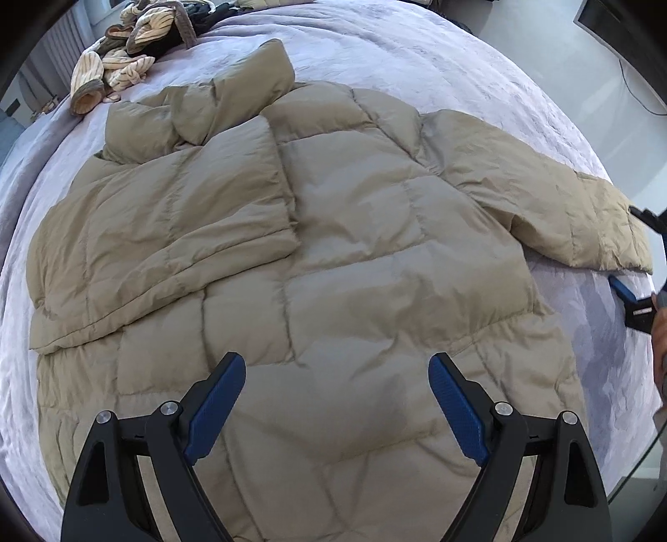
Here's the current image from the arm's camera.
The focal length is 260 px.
- I wonder if pixel (551,262) is further away from the camera than pixel (384,439). (Y/N)
- Y.
- Depth of pixel (194,224) from the viewer?
- 16.0 cm.
- Where along the depth axis is pixel (199,421), counting from the camera?
- 6.4 cm.
- Length of the straight line joining pixel (159,341) and pixel (466,157)?
- 25.8 cm.
- Pixel (159,341) is how far from the camera?
- 13.9 cm.
